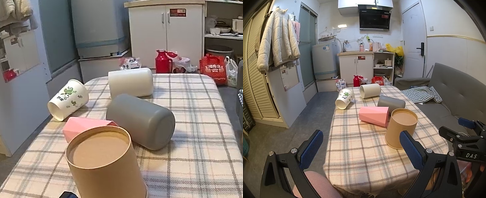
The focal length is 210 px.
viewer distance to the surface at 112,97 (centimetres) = 49
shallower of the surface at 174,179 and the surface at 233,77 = surface at 174,179
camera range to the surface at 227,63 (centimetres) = 168
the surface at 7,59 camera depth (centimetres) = 127
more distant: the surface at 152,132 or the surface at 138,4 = surface at 138,4
